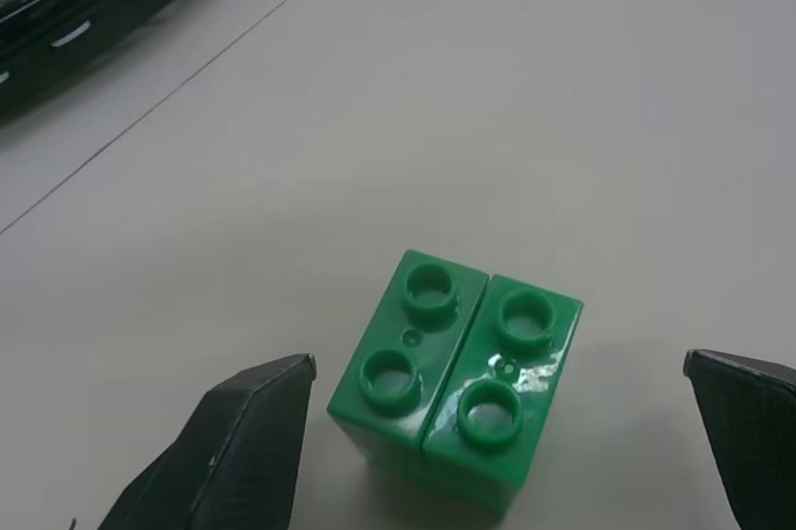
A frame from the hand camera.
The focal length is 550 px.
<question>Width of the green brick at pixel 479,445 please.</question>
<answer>16 mm</answer>
